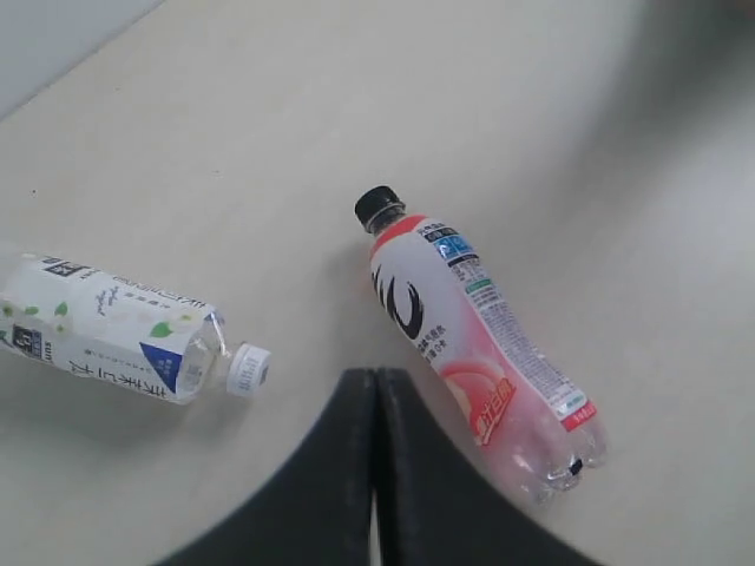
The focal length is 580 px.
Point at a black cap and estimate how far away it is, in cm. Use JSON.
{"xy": [376, 205], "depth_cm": 37.6}
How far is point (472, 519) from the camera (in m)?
0.068
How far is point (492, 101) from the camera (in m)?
0.463
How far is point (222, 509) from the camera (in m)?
0.352
